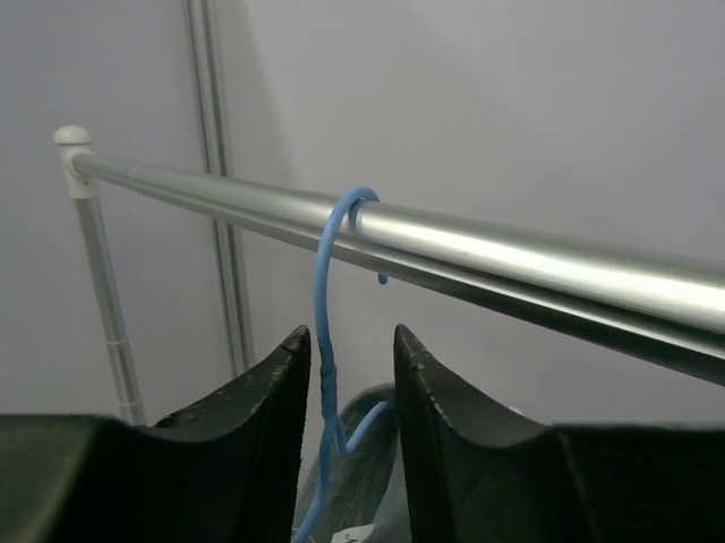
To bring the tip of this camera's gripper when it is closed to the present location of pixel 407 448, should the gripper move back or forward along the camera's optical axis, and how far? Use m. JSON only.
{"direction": "back", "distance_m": 0.030}

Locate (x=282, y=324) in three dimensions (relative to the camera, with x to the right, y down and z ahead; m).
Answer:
(-0.111, 0.068, 0.621)

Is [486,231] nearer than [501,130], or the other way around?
[486,231]

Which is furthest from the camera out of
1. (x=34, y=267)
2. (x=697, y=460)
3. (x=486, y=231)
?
(x=34, y=267)

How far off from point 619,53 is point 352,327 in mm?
357

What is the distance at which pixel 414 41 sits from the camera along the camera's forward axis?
0.370 m

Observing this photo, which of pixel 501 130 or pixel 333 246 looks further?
pixel 501 130

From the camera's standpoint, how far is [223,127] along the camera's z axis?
0.584 metres

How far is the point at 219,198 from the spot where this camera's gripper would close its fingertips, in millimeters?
86

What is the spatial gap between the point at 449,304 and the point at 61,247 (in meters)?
0.443

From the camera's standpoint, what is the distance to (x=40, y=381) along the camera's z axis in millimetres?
524

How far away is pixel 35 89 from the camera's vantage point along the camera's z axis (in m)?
0.462

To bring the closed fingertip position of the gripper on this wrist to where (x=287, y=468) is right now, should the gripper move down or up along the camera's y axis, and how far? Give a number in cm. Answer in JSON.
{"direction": "down", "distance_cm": 2.6}

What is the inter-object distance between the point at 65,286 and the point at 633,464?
614 millimetres

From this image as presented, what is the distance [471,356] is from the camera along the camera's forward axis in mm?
406

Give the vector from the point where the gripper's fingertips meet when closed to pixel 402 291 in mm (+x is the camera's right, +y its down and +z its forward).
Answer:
(44, -4, 299)

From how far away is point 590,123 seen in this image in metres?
0.295

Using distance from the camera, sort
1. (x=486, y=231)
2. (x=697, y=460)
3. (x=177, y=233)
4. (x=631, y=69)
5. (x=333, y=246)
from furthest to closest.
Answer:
(x=177, y=233), (x=631, y=69), (x=333, y=246), (x=486, y=231), (x=697, y=460)

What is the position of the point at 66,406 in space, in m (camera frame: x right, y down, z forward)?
(-0.373, 0.166, 0.552)

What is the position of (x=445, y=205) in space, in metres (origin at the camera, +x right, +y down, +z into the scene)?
(0.073, -0.061, 0.389)

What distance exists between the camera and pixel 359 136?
0.437m

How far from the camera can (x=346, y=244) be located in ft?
0.429

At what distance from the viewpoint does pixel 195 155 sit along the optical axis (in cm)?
59.9

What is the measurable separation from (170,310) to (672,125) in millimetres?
596

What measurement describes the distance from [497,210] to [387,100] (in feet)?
0.477

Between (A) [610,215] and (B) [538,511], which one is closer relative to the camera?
(B) [538,511]

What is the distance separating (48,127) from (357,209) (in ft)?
1.662
